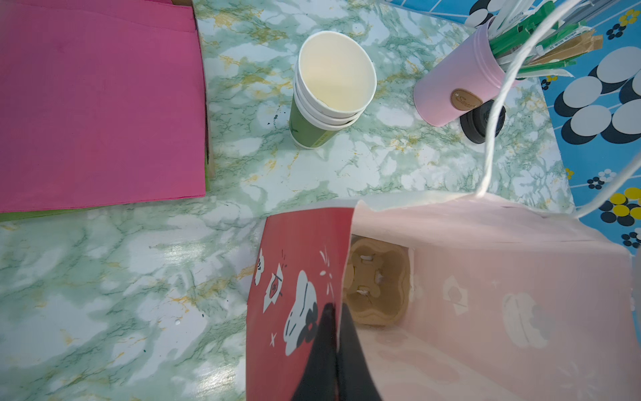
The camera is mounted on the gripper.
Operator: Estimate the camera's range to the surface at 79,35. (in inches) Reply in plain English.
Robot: Maybe 9.4 in.
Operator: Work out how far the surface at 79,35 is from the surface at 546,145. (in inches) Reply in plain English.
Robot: I get 37.3 in.
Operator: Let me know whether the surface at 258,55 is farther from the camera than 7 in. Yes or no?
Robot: yes
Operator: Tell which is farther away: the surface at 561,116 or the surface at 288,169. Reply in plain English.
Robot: The surface at 561,116, it's more distant.
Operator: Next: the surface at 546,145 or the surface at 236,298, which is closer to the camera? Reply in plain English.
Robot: It looks like the surface at 236,298 is nearer.
